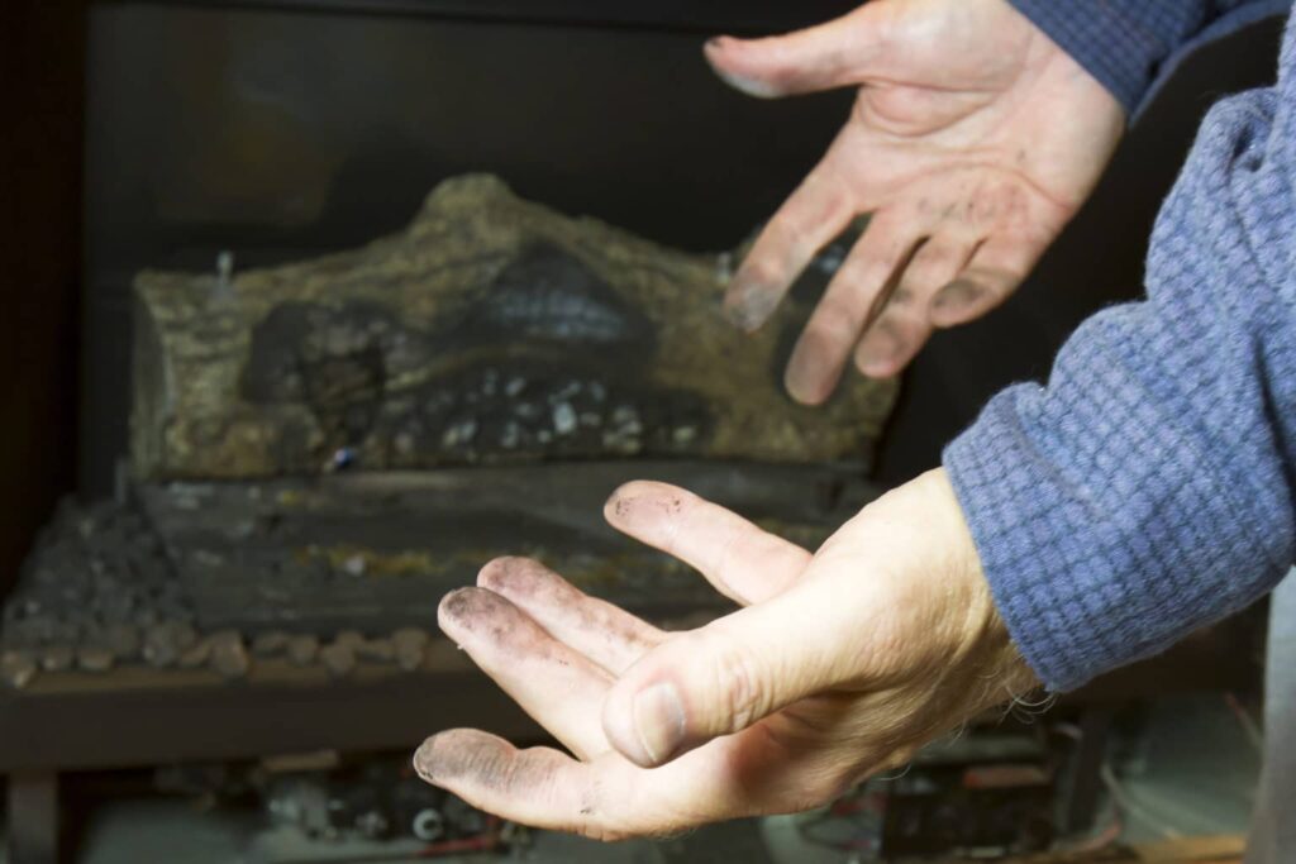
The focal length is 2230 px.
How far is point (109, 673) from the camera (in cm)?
121.6
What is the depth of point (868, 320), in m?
0.913
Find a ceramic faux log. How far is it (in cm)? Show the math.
Pixel: (473, 357)
Opposite edges: (137, 357), (894, 387)
Span in pixels = √((894 - 137)² + (387 - 357)²) = 758 px
Physical span ≈ 48.0 cm
Distance = focal length × physical span / span in pixels = 2230 × 48.0 / 758 = 141.2 cm
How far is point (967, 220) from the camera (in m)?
0.908
